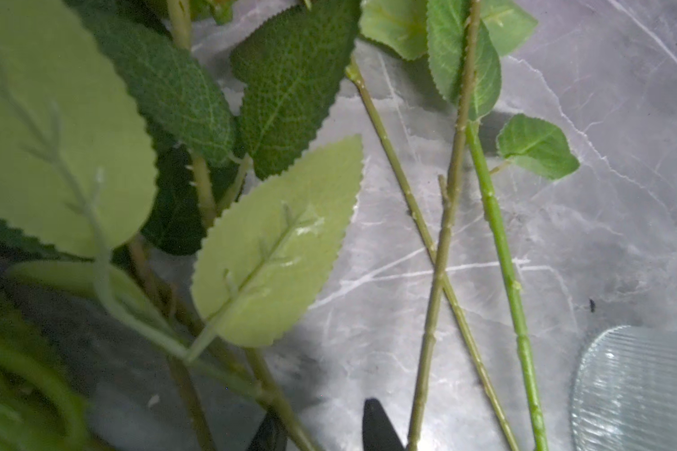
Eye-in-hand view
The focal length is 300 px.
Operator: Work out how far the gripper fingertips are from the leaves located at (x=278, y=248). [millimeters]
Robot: 55 mm.
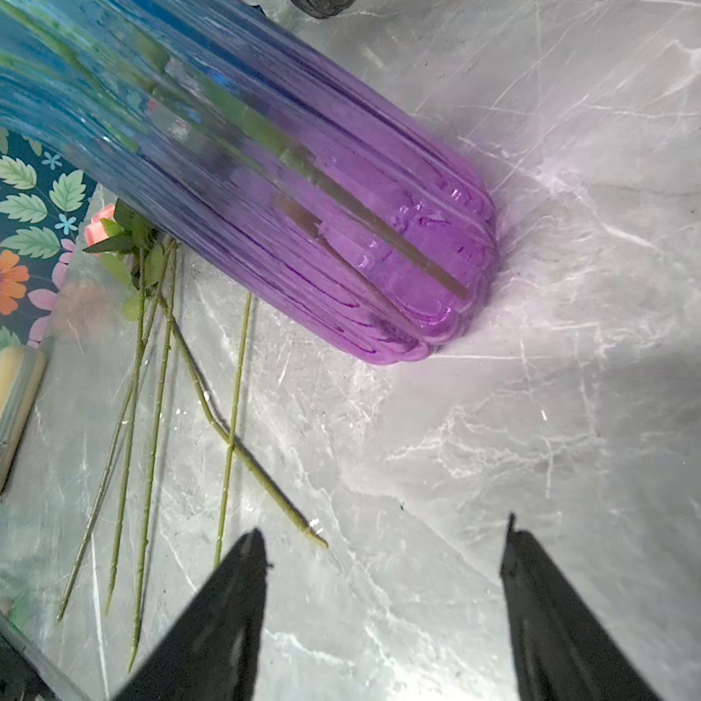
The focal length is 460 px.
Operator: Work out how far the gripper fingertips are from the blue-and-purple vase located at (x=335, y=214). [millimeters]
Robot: 102 mm.
